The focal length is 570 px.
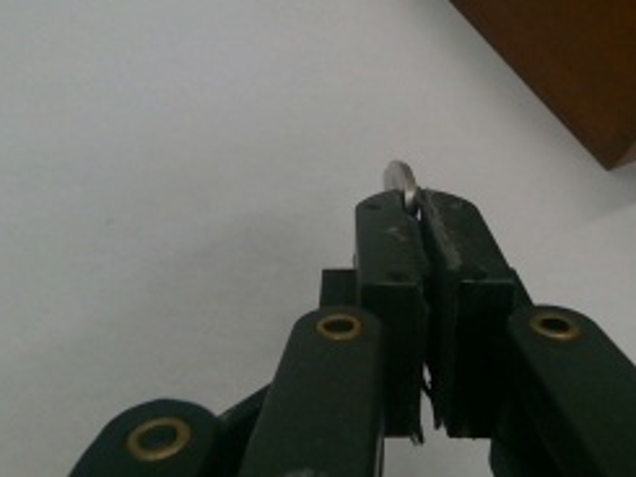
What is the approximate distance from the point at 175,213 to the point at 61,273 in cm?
3.1

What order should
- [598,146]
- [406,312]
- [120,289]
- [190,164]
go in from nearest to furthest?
[406,312], [120,289], [190,164], [598,146]

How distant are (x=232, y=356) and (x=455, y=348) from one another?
6.7 centimetres

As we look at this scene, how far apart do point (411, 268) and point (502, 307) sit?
14 mm

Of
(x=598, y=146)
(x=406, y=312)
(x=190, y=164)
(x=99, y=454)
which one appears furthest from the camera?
(x=598, y=146)

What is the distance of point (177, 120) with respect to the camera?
0.551ft

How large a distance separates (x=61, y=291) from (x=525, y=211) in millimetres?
129

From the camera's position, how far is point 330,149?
170mm

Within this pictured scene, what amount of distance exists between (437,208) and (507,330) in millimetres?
31

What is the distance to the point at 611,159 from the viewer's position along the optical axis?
0.179 m

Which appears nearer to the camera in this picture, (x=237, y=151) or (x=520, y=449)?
(x=520, y=449)

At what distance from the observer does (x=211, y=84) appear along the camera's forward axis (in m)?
0.178

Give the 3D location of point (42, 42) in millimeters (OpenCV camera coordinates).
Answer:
(-84, -60, 178)

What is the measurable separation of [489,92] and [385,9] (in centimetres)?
5.3

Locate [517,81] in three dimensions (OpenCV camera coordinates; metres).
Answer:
(0.073, -0.058, 0.201)

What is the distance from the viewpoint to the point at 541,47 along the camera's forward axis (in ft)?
0.621

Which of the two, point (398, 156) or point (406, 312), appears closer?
point (406, 312)

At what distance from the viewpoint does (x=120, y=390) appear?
0.125m

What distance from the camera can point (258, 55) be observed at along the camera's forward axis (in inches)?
7.42

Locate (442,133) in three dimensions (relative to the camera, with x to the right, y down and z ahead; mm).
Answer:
(41, -34, 181)

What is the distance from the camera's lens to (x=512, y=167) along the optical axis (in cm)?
17.7

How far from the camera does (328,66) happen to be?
190 millimetres
